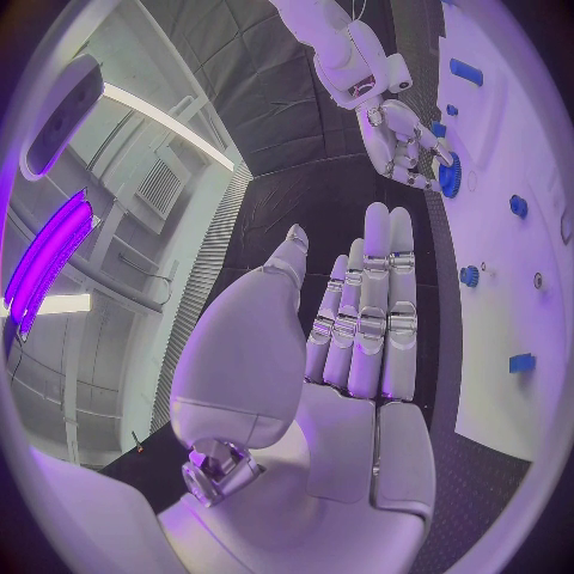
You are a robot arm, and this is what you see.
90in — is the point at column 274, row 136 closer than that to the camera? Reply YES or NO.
YES

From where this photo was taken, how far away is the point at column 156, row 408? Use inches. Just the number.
40.7

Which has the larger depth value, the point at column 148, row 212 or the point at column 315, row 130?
point at column 148, row 212

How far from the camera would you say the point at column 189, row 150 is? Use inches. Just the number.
66.2

